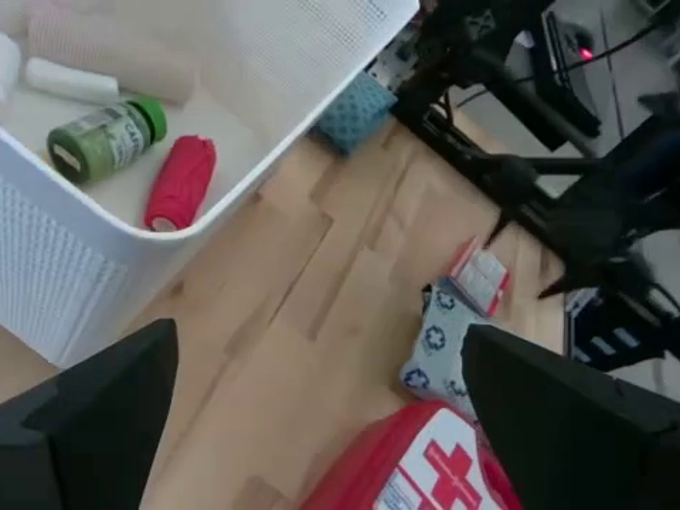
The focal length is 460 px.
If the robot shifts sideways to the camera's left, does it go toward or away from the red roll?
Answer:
toward
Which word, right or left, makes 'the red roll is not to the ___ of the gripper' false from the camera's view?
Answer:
left
